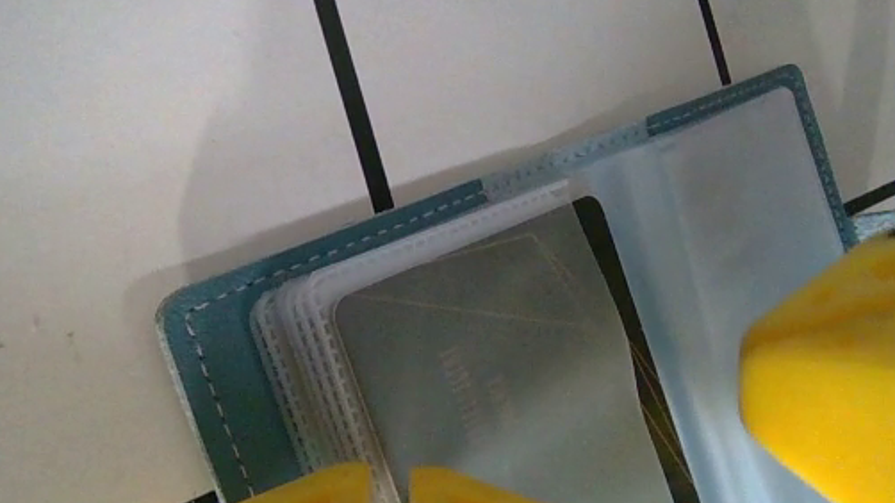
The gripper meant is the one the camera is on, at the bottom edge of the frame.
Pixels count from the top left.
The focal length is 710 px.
Lateral offset direction of the dark credit card at (514, 368) relative to the TCP: left or right?
Answer:
Right, I think.
Give me the range from the camera to the dark credit card at (514, 368).
Answer:
That's 4.3 in.
